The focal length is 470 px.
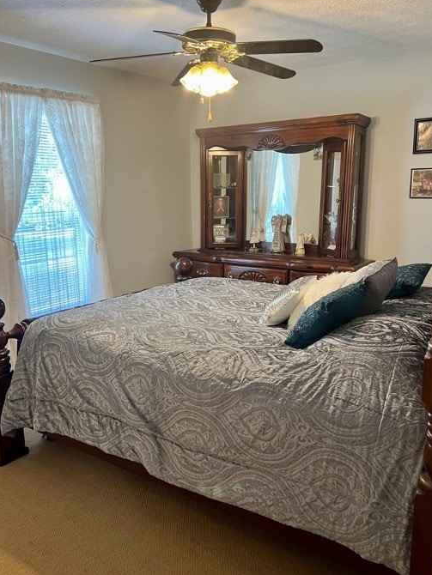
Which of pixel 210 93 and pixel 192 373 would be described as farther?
pixel 210 93

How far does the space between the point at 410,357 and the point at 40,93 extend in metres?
3.23

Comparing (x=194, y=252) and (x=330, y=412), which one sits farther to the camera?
(x=194, y=252)

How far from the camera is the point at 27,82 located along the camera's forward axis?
11.6ft

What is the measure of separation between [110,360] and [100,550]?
82cm

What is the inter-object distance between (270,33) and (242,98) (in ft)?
4.94

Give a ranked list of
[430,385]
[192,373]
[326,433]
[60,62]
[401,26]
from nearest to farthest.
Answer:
[430,385] → [326,433] → [192,373] → [401,26] → [60,62]

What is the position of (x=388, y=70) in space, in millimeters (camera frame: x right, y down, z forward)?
(1449, -1820, 3882)

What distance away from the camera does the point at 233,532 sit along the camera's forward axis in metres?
2.16

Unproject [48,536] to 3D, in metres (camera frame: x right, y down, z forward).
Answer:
(-0.76, 1.13, 2.13)

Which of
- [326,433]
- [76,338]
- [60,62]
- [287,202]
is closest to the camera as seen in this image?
[326,433]

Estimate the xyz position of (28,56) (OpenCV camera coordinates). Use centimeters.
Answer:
(-142, -175, 351)

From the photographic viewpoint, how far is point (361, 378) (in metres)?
1.69

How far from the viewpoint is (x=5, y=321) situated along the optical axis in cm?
346

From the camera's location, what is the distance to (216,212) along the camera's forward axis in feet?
15.4

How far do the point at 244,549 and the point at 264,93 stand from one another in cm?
394

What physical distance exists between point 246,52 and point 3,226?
2.10 m

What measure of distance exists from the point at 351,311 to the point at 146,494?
1.42 meters

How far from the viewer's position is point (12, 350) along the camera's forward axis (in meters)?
3.63

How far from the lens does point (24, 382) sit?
8.18ft

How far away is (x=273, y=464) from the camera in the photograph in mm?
1757

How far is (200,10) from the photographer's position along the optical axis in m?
2.74

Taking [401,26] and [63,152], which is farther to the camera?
[63,152]
